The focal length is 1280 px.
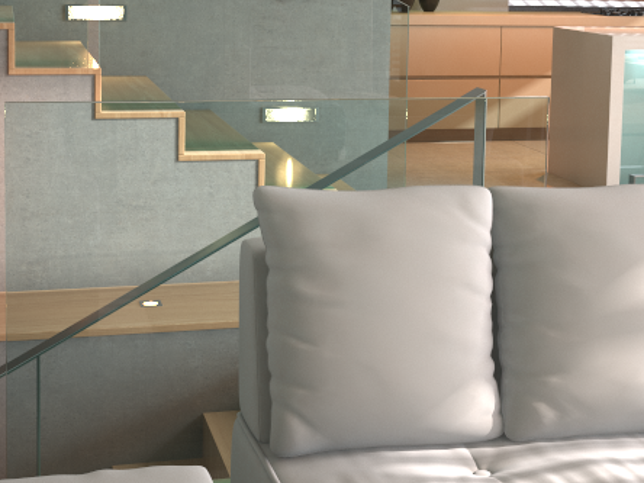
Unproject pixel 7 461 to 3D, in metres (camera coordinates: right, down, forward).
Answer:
(-0.73, 0.50, 3.09)

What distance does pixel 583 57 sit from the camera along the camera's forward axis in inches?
288

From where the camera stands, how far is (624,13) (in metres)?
9.35

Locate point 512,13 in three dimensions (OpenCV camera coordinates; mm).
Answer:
(1394, -1657, 9210)

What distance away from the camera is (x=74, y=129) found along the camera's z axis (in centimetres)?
295

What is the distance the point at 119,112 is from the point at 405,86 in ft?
8.30

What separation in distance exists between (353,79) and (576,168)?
2.62 m

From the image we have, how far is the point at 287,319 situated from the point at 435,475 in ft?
1.27

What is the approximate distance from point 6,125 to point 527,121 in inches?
49.9

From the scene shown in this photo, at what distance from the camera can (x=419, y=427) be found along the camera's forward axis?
2.48m

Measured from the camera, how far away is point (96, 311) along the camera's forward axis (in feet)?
10.0

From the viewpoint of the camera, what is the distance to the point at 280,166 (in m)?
3.08

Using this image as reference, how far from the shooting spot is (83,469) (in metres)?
3.14

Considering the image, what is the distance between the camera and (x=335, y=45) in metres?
5.22

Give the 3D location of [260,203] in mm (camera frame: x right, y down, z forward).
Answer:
(-117, -73, 2463)

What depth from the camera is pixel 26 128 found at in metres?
2.92

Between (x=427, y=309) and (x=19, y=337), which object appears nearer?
(x=427, y=309)

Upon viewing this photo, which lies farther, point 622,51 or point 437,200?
point 622,51

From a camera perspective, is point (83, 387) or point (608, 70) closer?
point (83, 387)

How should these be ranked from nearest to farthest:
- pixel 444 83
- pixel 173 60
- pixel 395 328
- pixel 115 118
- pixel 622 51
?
pixel 395 328, pixel 115 118, pixel 173 60, pixel 622 51, pixel 444 83

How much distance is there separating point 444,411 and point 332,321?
283 mm

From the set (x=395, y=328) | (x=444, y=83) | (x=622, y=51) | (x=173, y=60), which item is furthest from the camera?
(x=444, y=83)

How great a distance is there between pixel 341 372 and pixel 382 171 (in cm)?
84
